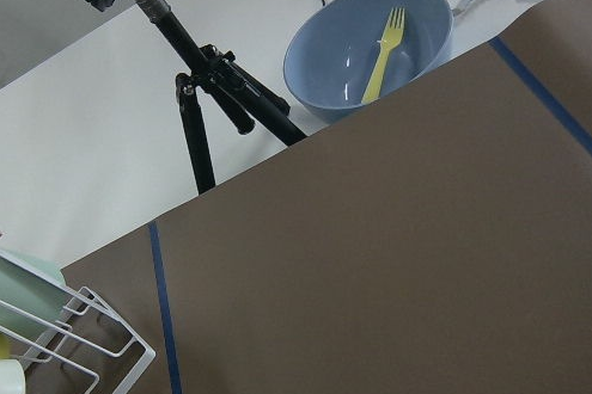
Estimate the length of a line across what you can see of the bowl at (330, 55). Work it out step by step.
Actual size ≈ 19.3 cm
Opposite edges: (288, 86), (446, 0)
Apparent size = √((446 - 288)² + (86 - 0)²) = 180 px
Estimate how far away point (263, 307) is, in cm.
49.4
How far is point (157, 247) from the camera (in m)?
0.59
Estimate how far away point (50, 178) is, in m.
0.92
